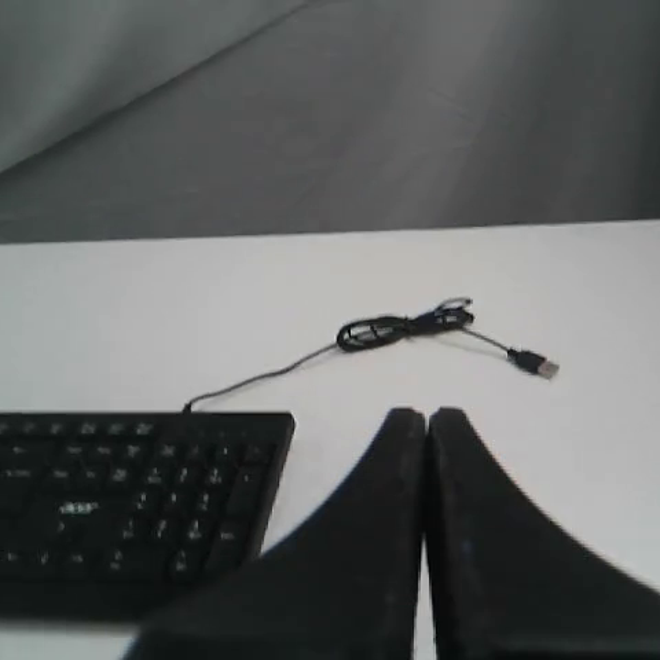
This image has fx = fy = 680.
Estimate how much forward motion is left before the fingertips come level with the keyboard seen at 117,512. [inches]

9.2

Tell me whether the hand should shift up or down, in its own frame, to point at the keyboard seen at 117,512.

down

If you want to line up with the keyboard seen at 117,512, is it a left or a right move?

left

